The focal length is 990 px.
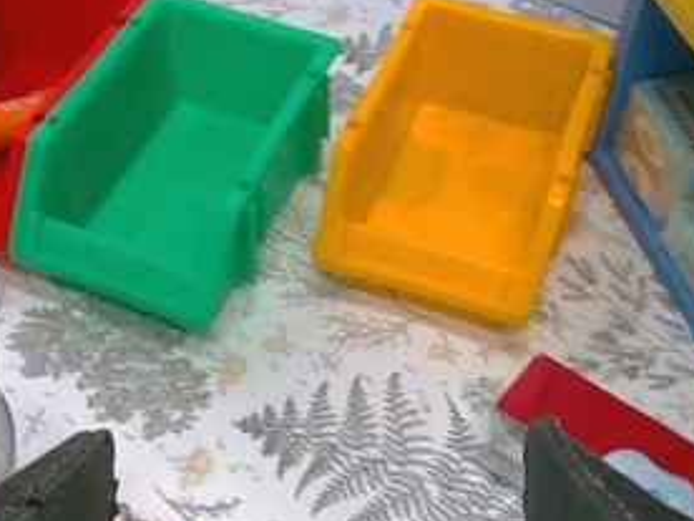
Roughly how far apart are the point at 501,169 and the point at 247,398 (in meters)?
0.22

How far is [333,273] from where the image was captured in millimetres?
533

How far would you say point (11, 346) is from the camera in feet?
1.73

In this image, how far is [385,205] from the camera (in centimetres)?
59.2

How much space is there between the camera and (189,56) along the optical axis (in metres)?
0.61

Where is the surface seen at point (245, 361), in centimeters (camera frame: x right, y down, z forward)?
(-5.5, 5.4, 52.4)

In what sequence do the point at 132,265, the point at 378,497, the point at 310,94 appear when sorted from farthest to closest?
the point at 310,94 → the point at 132,265 → the point at 378,497

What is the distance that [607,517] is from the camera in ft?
0.34

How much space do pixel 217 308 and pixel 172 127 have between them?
165mm

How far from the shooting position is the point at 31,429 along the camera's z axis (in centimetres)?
49.4

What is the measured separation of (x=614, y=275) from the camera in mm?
566

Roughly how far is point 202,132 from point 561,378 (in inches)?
11.26

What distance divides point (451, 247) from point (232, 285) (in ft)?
0.42

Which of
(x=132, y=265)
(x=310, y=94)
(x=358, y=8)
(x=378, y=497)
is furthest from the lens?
(x=358, y=8)

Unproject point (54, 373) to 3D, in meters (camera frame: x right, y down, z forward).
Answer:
(-0.155, 0.060, 0.516)

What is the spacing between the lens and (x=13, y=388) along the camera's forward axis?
1.672 feet

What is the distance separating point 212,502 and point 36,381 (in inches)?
4.70

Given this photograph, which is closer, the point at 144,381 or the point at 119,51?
the point at 144,381

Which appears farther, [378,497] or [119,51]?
[119,51]

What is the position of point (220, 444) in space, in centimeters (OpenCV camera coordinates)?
(-6.4, 9.3, 49.2)

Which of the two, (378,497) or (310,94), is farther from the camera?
(310,94)

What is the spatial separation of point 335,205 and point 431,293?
0.224ft

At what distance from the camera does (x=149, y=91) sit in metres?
0.60
